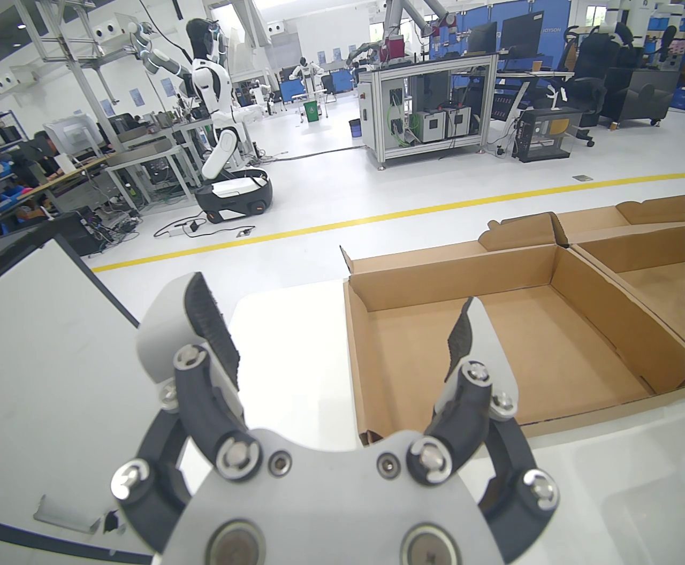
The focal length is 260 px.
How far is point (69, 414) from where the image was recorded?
0.35 metres

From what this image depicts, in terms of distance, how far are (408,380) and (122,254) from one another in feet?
10.09

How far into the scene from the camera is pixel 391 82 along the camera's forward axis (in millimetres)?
2400

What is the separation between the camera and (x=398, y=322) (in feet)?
1.26

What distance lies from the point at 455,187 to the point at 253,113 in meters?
1.80

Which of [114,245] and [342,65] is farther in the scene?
[342,65]

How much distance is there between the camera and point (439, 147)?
2740 mm

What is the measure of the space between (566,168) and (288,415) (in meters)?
3.08

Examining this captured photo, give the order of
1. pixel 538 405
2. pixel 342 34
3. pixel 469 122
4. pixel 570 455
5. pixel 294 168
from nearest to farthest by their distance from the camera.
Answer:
pixel 570 455 → pixel 538 405 → pixel 469 122 → pixel 294 168 → pixel 342 34

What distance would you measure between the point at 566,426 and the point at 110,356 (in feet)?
2.17

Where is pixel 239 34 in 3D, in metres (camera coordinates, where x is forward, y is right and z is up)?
(4.636, -1.832, 4.868)

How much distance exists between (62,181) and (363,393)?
4.14 m

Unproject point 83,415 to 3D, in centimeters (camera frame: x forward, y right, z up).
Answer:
(36.8, -38.9, -20.2)

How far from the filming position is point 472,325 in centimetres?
10.1

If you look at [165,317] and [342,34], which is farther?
[342,34]

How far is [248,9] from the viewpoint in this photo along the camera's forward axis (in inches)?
171.69

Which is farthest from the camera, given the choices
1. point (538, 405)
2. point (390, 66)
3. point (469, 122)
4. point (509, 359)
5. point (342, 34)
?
point (342, 34)

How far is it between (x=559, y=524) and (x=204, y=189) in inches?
109.98

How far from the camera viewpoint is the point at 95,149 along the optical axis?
9.874ft

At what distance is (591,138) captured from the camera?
245.4 cm

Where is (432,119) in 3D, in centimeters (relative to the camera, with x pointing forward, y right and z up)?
(257.8, 101.4, 171.6)

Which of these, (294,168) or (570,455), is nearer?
(570,455)

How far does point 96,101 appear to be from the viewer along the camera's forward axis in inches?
111.58
